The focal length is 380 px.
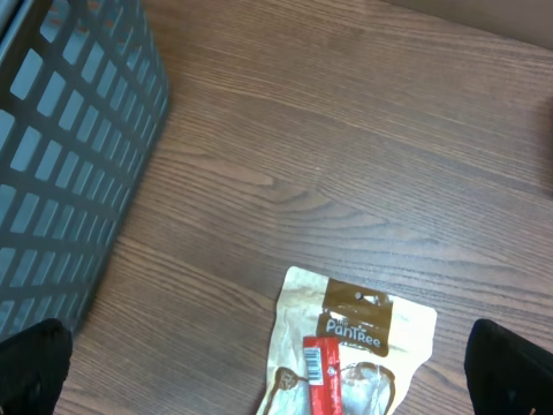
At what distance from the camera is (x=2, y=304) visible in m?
0.241

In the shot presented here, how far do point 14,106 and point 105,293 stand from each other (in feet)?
0.876

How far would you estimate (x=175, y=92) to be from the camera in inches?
17.44

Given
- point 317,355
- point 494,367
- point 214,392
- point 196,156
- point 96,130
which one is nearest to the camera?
point 494,367

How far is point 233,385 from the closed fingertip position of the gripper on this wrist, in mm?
324

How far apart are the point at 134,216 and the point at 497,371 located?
396 mm

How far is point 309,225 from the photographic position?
0.408 m

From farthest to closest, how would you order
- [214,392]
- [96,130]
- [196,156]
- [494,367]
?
[196,156], [214,392], [96,130], [494,367]

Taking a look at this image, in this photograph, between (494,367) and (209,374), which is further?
(209,374)

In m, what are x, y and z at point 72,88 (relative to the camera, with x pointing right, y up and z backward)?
(-0.130, 0.076, -0.231)

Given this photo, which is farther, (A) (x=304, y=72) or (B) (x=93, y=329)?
(A) (x=304, y=72)

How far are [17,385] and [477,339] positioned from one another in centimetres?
10.0

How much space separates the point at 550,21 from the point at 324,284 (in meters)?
0.370

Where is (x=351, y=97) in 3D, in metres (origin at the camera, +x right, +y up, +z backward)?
(0.086, 0.127, -0.434)

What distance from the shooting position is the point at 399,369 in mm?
360

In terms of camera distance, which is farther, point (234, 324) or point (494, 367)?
point (234, 324)

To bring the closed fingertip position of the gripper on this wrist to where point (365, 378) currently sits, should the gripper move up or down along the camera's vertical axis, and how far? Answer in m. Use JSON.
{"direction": "down", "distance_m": 0.126}

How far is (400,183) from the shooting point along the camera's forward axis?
1.356 ft

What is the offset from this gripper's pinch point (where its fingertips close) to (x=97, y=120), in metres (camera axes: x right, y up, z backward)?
(-0.130, 0.099, -0.179)

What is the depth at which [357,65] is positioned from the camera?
1.448 feet

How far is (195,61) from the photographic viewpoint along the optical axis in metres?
0.450

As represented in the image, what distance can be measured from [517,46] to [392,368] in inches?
15.21

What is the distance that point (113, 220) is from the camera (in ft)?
1.225

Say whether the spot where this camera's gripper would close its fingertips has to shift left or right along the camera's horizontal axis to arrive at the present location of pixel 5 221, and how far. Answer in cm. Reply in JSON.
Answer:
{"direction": "left", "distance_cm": 15.4}

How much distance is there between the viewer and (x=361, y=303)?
0.383m

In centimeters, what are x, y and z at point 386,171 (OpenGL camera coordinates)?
(12.1, 4.0, -41.7)

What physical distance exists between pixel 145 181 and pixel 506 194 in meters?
0.397
